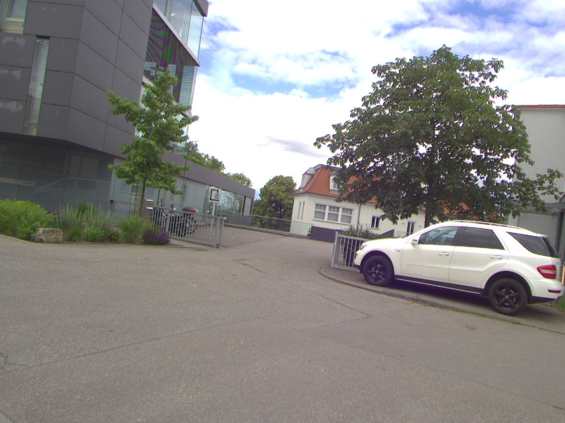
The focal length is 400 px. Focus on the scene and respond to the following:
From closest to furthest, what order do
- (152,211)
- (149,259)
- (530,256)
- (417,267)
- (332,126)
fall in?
(530,256)
(417,267)
(149,259)
(332,126)
(152,211)

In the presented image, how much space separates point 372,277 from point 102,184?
1253cm

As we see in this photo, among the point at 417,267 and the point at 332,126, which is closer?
the point at 417,267

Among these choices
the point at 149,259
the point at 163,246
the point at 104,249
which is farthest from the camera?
the point at 163,246

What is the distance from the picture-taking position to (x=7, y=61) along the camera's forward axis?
47.2 feet

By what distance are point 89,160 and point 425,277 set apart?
571 inches

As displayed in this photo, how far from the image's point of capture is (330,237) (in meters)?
28.8

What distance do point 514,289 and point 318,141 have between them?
8.46 meters

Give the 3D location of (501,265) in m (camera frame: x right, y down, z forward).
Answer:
(4.52, 1.07, 7.89)

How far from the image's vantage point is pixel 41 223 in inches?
414

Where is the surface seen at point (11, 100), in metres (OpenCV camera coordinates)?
(-8.92, -3.55, 14.37)

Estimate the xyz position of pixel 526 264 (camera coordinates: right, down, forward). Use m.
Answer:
(4.94, 1.04, 7.70)

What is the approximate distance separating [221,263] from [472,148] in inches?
329

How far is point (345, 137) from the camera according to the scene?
1352cm

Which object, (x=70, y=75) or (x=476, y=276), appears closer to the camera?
(x=476, y=276)

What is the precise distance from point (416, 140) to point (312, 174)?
93.0ft

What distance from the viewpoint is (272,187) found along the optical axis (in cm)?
7408

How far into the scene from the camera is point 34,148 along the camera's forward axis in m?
17.7

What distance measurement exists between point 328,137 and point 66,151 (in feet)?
36.0

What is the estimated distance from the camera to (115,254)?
9738 mm

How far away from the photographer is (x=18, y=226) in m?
10.3

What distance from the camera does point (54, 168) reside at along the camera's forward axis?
57.8ft

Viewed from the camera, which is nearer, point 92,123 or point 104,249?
point 104,249
